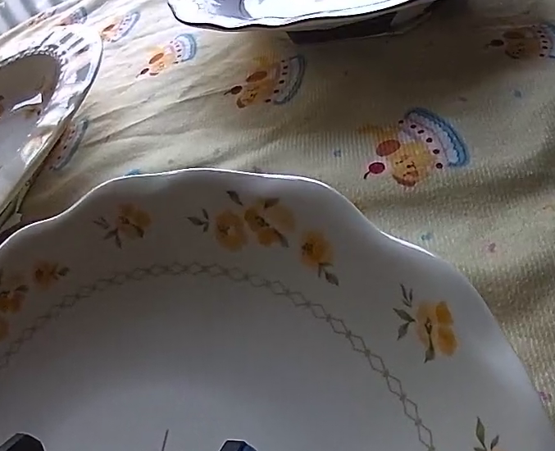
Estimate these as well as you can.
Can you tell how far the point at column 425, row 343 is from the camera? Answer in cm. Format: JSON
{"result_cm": 10.1}
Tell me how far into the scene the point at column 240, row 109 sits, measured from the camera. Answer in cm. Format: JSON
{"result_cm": 21.6}
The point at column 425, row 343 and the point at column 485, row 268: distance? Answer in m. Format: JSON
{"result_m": 0.047}
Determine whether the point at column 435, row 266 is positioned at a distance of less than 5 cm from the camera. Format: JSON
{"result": false}
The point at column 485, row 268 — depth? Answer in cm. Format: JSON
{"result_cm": 13.6}
